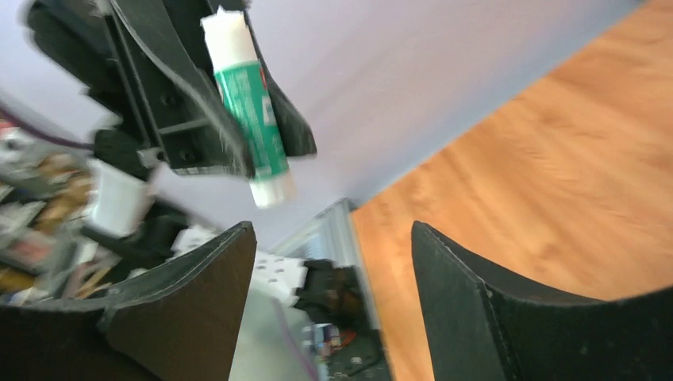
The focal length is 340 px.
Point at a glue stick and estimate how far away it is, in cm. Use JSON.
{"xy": [236, 67], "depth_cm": 13.3}
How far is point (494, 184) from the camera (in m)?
0.594
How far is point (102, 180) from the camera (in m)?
0.365
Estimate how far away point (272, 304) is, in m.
0.769
